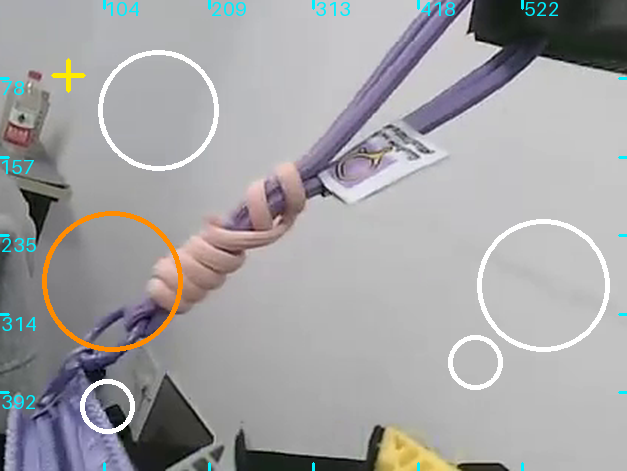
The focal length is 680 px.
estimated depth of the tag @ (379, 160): 20.6cm
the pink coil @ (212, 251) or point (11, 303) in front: the pink coil @ (212, 251)
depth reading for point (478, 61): 100.1cm
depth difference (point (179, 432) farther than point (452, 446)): 57.9cm
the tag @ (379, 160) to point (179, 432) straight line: 135.1cm
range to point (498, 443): 81.0cm
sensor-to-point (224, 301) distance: 143.7cm
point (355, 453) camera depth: 99.9cm
